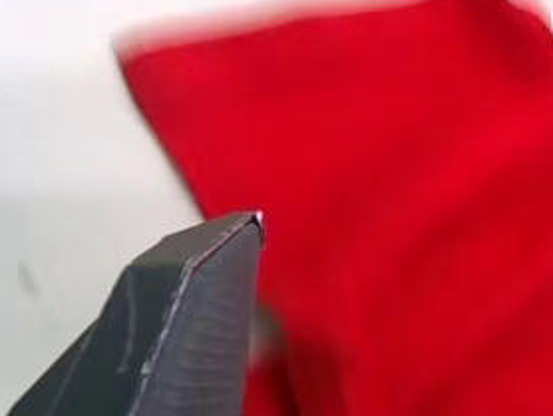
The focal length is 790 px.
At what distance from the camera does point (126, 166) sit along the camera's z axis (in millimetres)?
187

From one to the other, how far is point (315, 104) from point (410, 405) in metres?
0.08

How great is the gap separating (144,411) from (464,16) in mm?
197

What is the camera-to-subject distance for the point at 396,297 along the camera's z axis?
0.17 metres

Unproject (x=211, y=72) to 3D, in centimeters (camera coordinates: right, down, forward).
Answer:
(-1.6, -3.5, 20.5)

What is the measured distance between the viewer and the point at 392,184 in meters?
0.19

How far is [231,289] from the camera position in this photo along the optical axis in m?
0.09

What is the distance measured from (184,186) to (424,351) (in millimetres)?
67

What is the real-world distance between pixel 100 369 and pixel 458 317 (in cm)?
12.1

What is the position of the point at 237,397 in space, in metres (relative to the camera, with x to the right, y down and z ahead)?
(-0.004, 0.021, 0.089)

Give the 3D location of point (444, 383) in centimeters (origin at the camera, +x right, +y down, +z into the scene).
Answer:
(3.6, 3.7, 16.5)

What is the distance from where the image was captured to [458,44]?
228mm

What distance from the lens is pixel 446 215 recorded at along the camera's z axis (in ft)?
0.63

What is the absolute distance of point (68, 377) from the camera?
0.07 metres

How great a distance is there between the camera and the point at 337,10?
0.738ft

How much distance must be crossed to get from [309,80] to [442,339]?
0.260 ft

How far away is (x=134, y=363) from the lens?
68 millimetres
